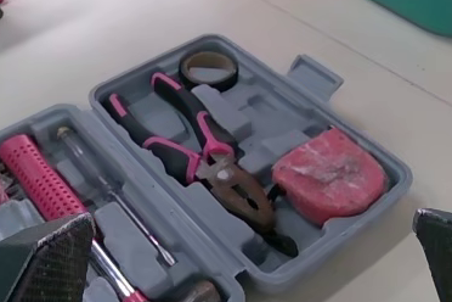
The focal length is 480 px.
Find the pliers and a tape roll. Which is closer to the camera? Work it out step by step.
Pliers: at (235, 188), depth ≈ 28.1 cm
Tape roll: at (203, 67), depth ≈ 36.6 cm
Depths: 28.1 < 36.6
Answer: pliers
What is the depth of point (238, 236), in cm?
25.8
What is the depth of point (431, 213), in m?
0.093
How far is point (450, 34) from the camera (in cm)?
39.1
